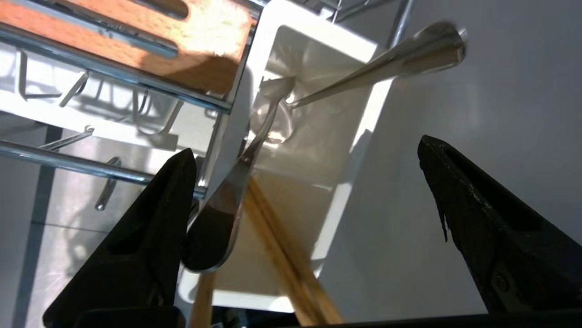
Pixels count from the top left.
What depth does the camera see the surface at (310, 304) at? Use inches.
About 6.0 in.
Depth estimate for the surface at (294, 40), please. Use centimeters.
About 14.2 cm.
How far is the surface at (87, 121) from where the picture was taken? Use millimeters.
About 202 mm.
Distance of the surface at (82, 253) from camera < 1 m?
Yes.
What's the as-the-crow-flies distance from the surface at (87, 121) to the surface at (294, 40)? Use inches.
About 6.1 in.
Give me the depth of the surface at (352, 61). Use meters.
About 0.145 m.
